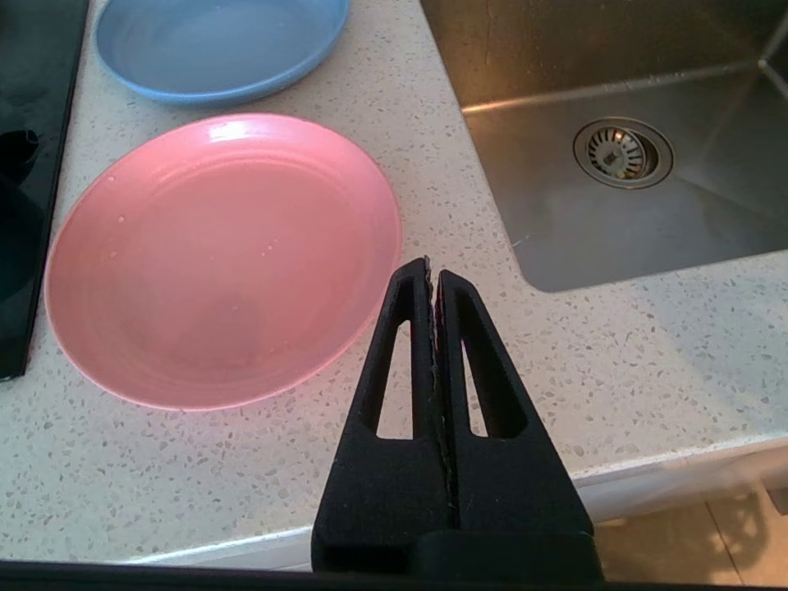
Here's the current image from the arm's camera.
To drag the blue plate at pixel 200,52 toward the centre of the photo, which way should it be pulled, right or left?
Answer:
right
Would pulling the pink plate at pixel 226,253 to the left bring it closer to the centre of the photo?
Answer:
no
